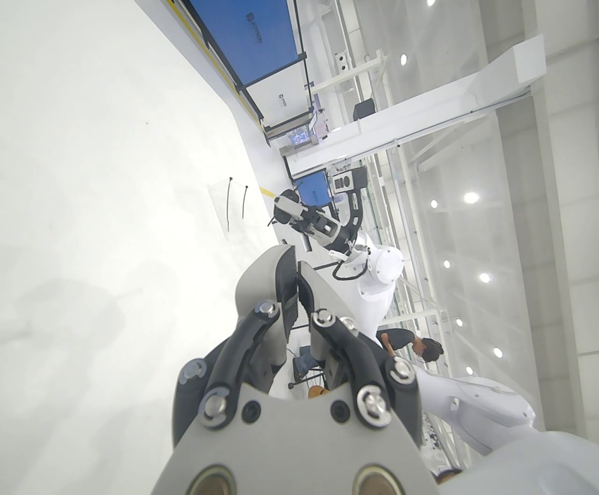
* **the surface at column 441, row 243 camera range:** 4.02 m.
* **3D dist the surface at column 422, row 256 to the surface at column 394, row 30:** 4.03 m.
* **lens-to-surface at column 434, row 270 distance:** 4.45 m.
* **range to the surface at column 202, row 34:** 1.82 m.
